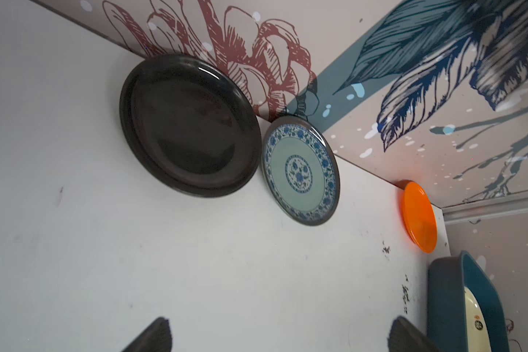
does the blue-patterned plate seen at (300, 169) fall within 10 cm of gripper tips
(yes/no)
no
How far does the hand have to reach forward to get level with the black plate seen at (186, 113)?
Approximately 21.1 cm.
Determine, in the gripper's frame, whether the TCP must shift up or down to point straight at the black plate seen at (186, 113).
Up.
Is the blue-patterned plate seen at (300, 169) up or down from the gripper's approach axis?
Down.
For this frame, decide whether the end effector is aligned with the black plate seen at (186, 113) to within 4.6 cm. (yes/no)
no
